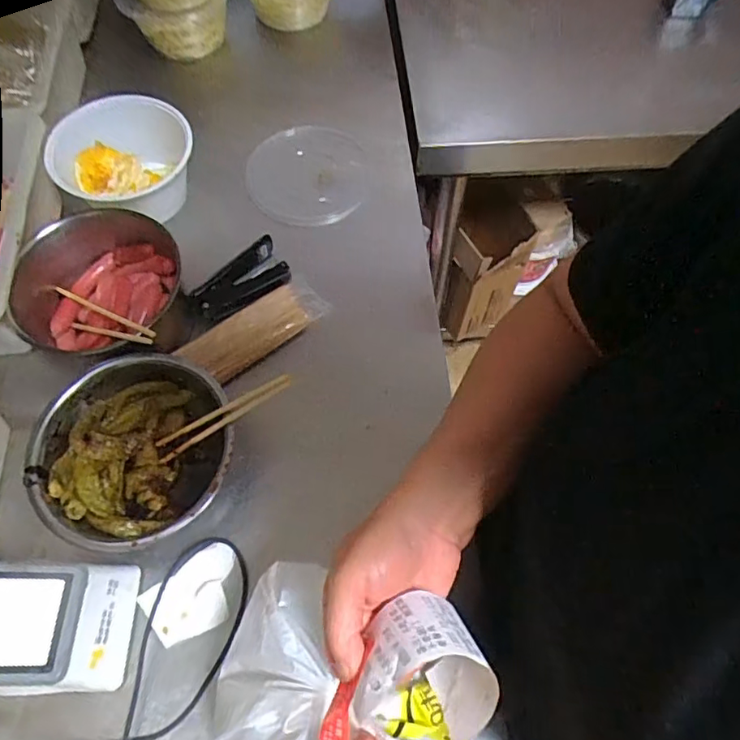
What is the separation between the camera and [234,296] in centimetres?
62.6

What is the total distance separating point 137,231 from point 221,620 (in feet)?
1.34

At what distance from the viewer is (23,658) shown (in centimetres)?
54.6

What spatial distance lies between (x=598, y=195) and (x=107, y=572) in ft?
3.36

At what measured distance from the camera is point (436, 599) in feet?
1.11

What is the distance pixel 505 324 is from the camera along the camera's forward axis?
1.309 ft

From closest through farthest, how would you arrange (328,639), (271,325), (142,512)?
(328,639)
(142,512)
(271,325)

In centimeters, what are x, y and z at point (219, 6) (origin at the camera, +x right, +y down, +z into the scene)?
(-21.0, -50.7, 76.4)

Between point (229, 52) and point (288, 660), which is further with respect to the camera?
point (229, 52)

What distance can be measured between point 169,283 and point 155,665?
0.40 meters

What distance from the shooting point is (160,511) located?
1.692 ft

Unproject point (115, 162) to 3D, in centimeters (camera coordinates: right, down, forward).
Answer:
(-31.4, -25.6, 67.6)

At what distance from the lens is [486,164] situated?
0.82 meters

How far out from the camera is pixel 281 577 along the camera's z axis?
1.353 ft

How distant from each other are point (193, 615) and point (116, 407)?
21.4 centimetres

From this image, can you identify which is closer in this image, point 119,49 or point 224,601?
point 224,601

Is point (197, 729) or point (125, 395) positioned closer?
point (197, 729)

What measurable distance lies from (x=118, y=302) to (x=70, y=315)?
2.05 inches

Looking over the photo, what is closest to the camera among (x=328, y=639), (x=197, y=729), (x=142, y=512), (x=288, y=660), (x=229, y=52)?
(x=328, y=639)

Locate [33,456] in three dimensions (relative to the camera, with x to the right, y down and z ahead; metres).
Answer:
(-0.307, 0.079, 0.499)

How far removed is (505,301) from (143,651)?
1.01 m

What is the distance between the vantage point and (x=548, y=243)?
1186 mm

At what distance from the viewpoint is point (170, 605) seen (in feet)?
1.63
